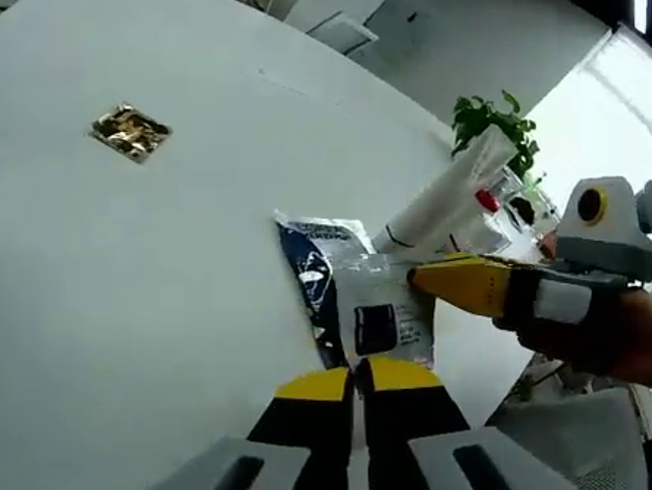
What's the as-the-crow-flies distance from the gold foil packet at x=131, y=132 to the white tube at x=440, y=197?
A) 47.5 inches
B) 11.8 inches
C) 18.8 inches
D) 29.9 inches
B
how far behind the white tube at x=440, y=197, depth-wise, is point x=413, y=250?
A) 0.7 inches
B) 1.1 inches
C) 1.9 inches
C
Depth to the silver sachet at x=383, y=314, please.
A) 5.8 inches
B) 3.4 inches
A
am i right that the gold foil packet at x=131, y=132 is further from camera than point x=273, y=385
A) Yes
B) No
A
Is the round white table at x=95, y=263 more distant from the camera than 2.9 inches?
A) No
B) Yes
B
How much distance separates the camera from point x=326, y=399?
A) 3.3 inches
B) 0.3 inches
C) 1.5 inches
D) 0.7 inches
A
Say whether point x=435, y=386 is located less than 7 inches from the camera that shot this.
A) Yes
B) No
A
